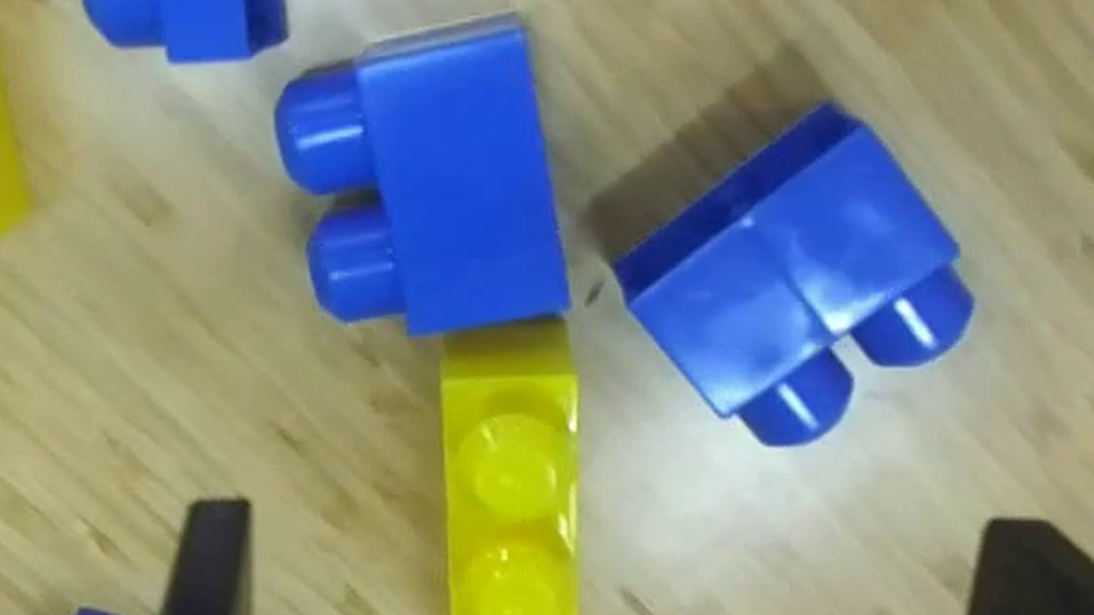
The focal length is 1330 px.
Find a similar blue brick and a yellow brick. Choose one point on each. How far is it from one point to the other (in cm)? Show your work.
Similar blue brick: at (803, 259), depth ≈ 28.7 cm
Yellow brick: at (505, 373), depth ≈ 30.1 cm
Gap across the image ≈ 6.8 cm
Depth gap = 30.1 - 28.7 = 1.4 cm
Straight-line distance = √(gap across the image² + depth gap²) = √(6.8² + 1.4²) = 6.9 cm
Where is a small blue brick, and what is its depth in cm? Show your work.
Pixel: (409, 123)
Opposite edges: (393, 41), (445, 332)
Size in the image = √((445 - 393)² + (332 - 41)²) = 296 px
Physical size ≈ 6.5 cm
Distance from the camera = focal length · physical size / size in the image = 1330 · 6.5 / 296 = 29.2 cm
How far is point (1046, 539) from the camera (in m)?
0.149
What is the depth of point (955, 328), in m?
0.297
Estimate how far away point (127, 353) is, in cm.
34.2
